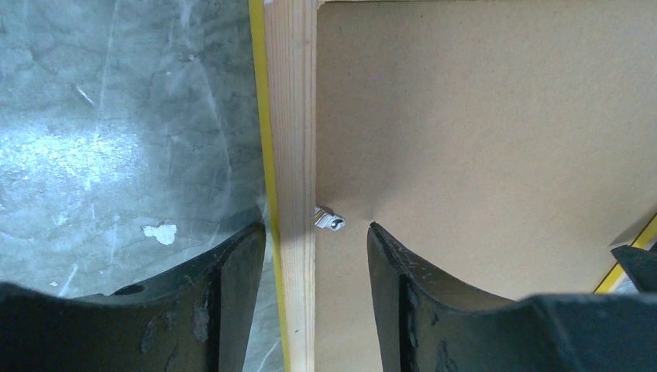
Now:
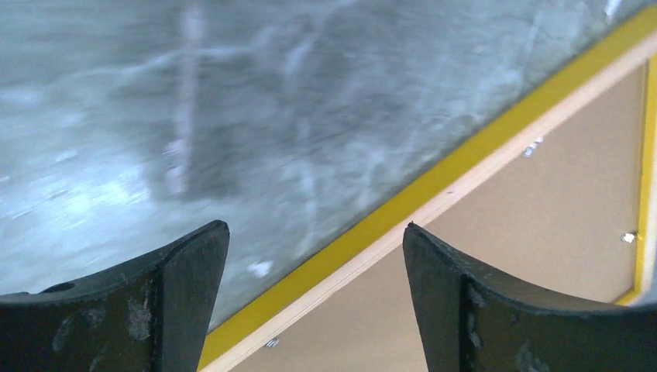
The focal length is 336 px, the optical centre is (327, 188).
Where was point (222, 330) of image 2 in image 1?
hidden
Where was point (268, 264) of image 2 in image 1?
[172, 228]
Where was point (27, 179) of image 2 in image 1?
out of view
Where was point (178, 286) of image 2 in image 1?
on the gripper
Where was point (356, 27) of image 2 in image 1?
out of view
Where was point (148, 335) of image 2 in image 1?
on the gripper
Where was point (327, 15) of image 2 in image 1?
out of view
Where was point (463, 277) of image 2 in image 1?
on the gripper
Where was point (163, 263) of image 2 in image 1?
on the gripper
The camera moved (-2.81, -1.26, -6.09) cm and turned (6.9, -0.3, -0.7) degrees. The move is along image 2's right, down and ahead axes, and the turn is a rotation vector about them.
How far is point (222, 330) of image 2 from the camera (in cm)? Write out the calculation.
Same point in image 1: hidden, so can't triangulate
Depth by eye ≈ 20.0 cm
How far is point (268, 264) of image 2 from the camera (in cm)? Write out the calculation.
Same point in image 1: (172, 228)
Lens distortion: small
Corrected for the turn = (172, 228) rotated by (-6.9, 0.3, 0.7) degrees = (170, 268)
Parallax in x = 170 - 268 = -98 px
Pixels from centre = 170 - 327 = -157 px
Depth = (focal length · move right - pixels from centre · move ahead) / parallax = (336 · (-2.81) - (-157) · (-6.09)) / (-98) = (-944.16 - 956.13) / (-98) = -1900.29 / (-98) = 19.4 cm
